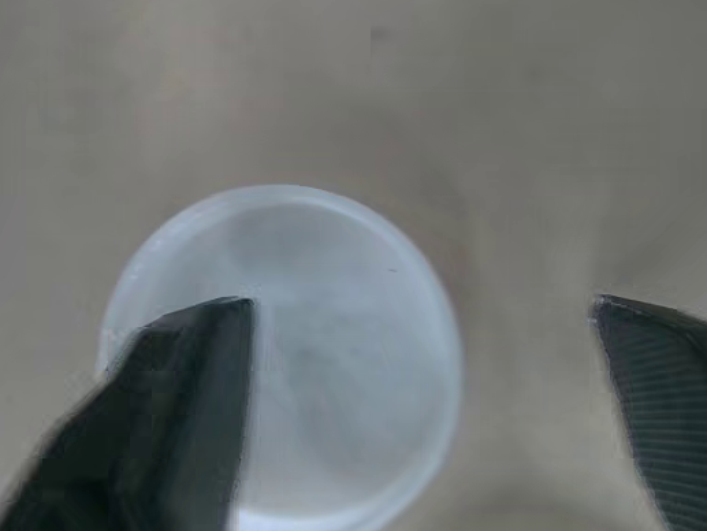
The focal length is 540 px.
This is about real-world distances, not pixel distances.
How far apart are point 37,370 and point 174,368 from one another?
62mm

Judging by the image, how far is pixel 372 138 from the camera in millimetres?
103

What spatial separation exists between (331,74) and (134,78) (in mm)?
41

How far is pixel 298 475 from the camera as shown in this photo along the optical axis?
0.103m

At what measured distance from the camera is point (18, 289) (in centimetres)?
11.2

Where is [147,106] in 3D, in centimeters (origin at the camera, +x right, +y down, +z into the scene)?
(-4.2, -3.2, 11.0)

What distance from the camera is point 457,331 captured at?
100mm

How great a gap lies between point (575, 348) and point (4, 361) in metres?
0.115

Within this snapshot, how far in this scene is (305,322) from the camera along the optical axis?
10.4cm

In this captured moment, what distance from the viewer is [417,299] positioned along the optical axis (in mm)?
101

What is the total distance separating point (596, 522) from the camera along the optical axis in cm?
9.7

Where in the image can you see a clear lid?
(301, 383)

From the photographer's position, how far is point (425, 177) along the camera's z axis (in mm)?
101

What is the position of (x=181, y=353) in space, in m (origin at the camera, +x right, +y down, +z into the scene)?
(-0.022, 0.011, 0.070)

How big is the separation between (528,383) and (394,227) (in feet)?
0.127
